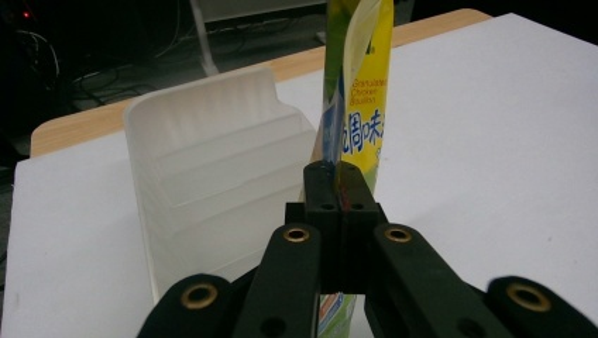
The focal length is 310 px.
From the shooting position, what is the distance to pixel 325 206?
84 mm

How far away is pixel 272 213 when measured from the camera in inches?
9.07

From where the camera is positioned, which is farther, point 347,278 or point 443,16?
point 443,16

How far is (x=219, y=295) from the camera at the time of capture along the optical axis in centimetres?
5.7

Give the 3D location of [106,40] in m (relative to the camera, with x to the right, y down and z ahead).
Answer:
(-0.877, -0.590, 1.388)

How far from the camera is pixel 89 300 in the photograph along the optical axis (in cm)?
22.3

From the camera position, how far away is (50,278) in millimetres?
234

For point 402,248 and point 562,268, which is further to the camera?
point 562,268

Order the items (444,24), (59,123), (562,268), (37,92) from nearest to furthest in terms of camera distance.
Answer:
1. (562,268)
2. (59,123)
3. (444,24)
4. (37,92)

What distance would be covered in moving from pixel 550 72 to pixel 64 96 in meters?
1.692

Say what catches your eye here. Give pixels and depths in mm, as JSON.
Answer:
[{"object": "ribbed tray wall", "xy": [212, 176], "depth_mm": 227}]

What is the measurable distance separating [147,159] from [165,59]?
165.1 cm

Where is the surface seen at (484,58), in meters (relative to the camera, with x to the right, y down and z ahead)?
(0.280, -0.165, 0.454)

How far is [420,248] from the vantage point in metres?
0.067

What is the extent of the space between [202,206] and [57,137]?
28.1 centimetres

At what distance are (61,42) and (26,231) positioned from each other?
61.73 inches

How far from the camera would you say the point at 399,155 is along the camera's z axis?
32.0cm

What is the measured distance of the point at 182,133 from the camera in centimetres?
26.3
